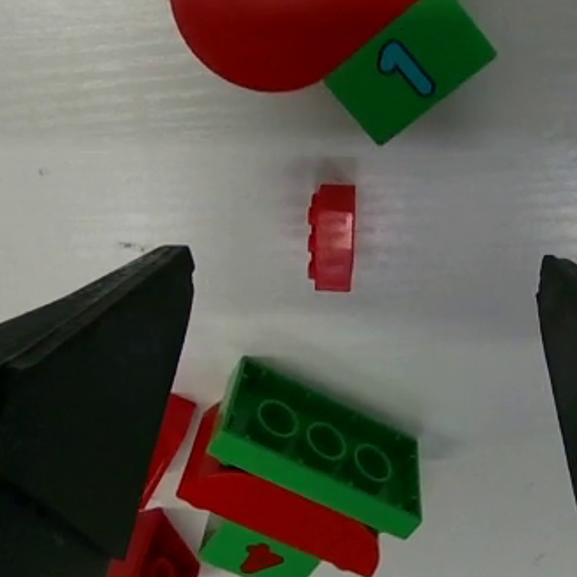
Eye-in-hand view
1. Left or right: which way does the green brick at pixel column 285, row 431 travel to reach the tiny red lego at pixel column 155, row 576 in this shot?
left
2. Which horizontal side of the robot's hand does the red lego brick at pixel column 238, row 496 occupy in the photo?
left
3. If the robot picked up the green brick at pixel column 285, row 431 and carried it over to the tiny red lego at pixel column 155, row 576, would it move up or down in the image?
down
